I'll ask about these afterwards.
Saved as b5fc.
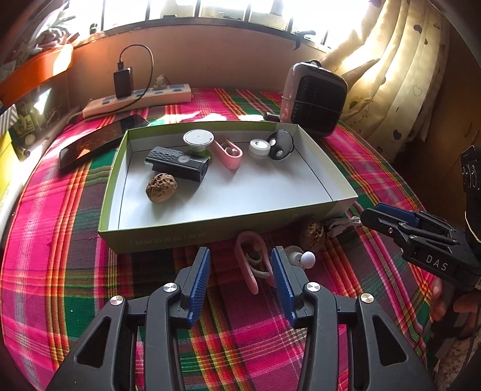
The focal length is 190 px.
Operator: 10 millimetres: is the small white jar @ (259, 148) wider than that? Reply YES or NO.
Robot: YES
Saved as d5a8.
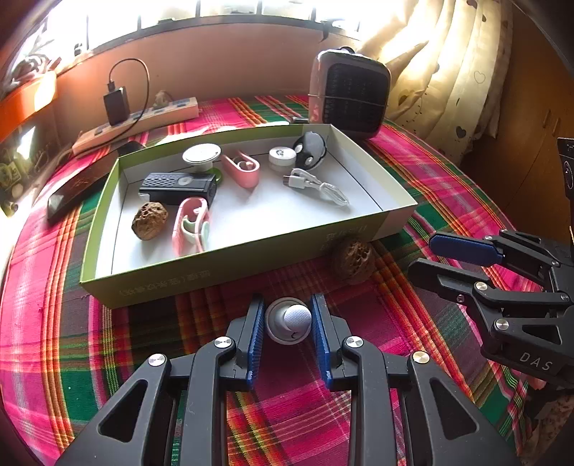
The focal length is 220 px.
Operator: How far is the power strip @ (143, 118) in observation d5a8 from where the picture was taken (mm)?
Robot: Judging by eye, the power strip @ (143, 118) in observation d5a8 is 271 millimetres from the camera.
